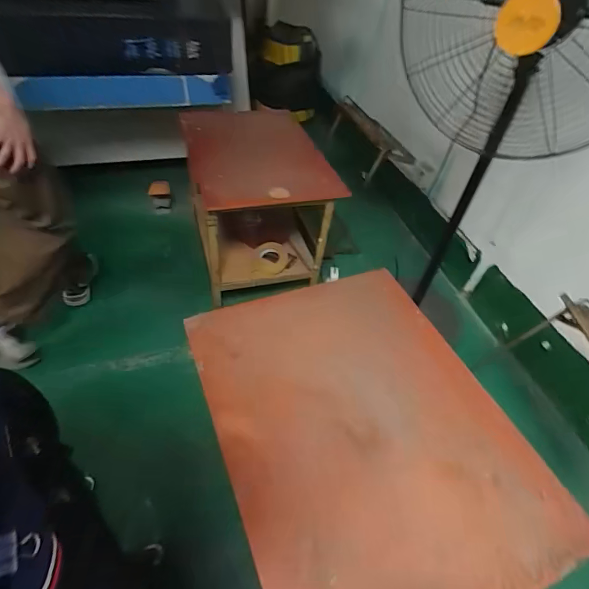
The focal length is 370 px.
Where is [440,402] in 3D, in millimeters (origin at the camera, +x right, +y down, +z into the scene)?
(278, 206, 713)

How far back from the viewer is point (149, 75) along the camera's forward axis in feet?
4.507

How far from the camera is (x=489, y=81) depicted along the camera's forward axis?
0.825 meters

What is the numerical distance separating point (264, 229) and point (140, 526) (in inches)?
41.77

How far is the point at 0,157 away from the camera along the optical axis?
0.821 metres

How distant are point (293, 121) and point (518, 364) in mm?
1285

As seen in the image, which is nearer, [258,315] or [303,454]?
[303,454]

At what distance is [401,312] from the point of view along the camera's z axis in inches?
34.12

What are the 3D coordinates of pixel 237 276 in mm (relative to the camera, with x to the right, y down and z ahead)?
(-219, -69, 1439)

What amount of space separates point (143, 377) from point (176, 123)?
0.933 meters

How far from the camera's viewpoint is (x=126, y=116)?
4.728 ft

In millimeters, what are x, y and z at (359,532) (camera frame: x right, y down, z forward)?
(97, 355, 558)

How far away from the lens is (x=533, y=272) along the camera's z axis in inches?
52.94

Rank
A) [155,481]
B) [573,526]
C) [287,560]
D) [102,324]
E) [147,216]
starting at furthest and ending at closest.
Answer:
[147,216] > [102,324] > [155,481] > [573,526] > [287,560]

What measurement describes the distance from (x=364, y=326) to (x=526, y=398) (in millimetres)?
1048

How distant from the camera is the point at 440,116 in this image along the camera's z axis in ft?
3.022

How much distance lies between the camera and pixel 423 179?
1.708 meters

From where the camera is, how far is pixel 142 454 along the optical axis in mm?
1020

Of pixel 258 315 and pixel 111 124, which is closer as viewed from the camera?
pixel 258 315

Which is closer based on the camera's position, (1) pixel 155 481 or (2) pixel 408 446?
(2) pixel 408 446

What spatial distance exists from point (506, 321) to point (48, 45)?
191.1 centimetres

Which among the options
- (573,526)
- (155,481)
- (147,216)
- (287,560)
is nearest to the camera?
(287,560)

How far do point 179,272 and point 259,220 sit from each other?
516 mm
